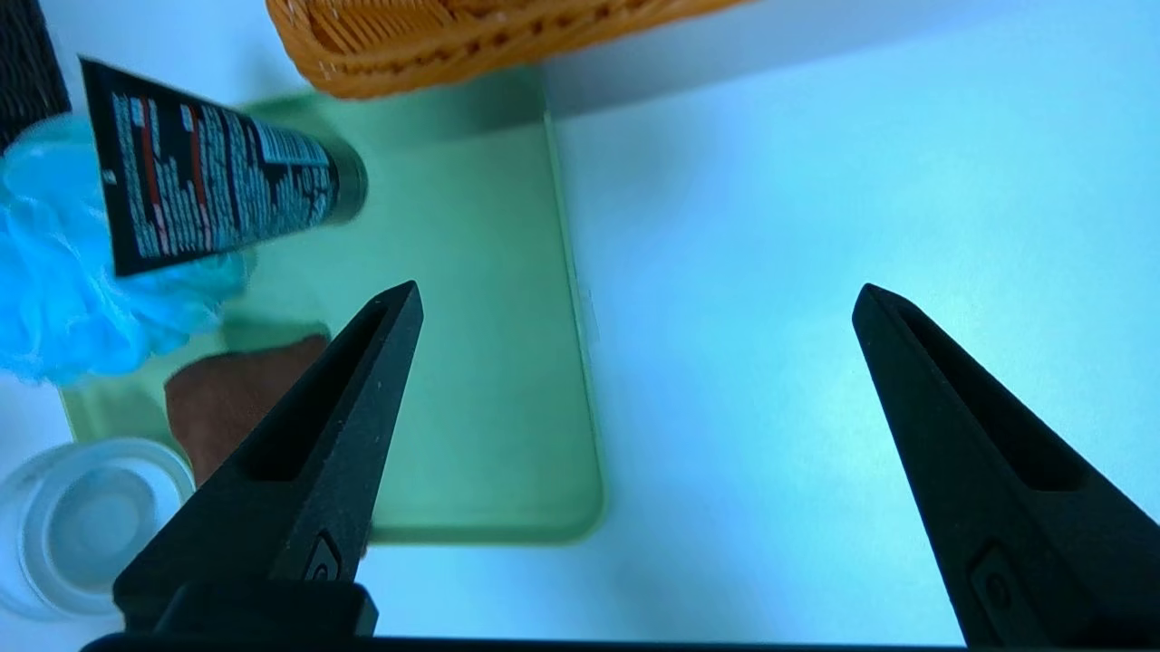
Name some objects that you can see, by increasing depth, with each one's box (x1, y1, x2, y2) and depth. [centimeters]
- black tube: [81, 58, 367, 276]; 23.8 cm
- blue bath pouf: [0, 115, 248, 386]; 28.5 cm
- brown cloth: [165, 335, 328, 486]; 31.0 cm
- green tray: [62, 70, 604, 543]; 34.0 cm
- clear plastic container: [0, 438, 194, 620]; 34.2 cm

